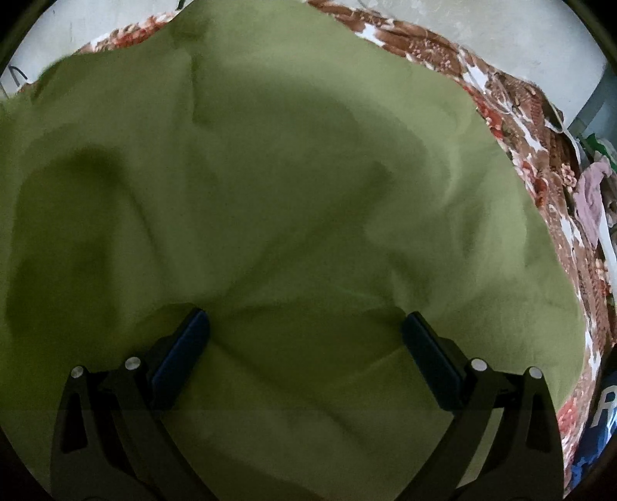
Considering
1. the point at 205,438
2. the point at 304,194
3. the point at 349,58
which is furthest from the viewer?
the point at 349,58

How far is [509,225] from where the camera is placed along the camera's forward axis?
17.0cm

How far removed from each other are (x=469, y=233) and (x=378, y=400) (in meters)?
0.137

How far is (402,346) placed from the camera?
11.3 cm

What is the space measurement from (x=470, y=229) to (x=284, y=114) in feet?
0.528

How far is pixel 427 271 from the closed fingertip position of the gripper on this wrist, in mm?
76

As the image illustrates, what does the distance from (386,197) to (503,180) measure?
0.188 metres

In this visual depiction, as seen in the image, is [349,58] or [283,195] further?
[349,58]

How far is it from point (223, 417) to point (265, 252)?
0.282 feet

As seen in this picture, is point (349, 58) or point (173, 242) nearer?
point (173, 242)

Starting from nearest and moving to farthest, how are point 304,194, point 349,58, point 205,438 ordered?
1. point 205,438
2. point 304,194
3. point 349,58

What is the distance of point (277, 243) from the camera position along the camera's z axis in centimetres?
11.9

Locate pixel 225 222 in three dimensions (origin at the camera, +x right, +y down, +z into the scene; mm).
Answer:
(-43, -14, 117)

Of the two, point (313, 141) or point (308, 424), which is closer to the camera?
point (308, 424)

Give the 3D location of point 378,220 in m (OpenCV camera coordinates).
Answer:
(0.042, -0.017, 0.136)

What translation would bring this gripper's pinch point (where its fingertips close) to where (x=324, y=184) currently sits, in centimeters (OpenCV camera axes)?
(0.8, -7.4, 0.3)

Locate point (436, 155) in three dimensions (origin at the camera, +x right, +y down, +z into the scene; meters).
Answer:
(0.111, -0.082, 0.173)

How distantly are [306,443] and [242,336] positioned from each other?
0.062 meters

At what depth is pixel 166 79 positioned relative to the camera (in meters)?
0.114

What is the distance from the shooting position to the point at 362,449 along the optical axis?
8.6 cm

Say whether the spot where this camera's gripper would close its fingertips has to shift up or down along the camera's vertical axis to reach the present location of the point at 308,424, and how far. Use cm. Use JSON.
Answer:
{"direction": "down", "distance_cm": 4.6}

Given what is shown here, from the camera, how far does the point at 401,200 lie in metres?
0.144

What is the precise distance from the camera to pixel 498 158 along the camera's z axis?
203 millimetres

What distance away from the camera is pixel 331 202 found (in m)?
0.131

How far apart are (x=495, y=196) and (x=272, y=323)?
23.9 centimetres

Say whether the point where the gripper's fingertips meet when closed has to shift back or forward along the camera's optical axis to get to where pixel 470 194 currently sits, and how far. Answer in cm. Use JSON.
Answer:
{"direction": "forward", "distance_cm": 4.1}

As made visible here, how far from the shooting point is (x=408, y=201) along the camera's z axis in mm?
146
